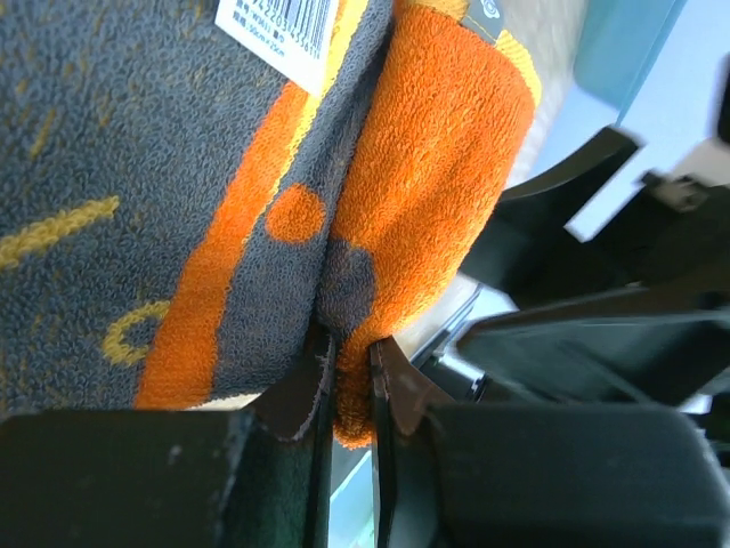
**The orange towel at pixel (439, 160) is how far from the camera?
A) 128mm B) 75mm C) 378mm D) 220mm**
A)

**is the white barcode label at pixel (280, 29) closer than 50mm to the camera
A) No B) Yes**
A)

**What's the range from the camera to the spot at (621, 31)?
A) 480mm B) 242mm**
A)

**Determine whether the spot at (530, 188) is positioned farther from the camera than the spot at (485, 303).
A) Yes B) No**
B)

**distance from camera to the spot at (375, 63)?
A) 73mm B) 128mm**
B)

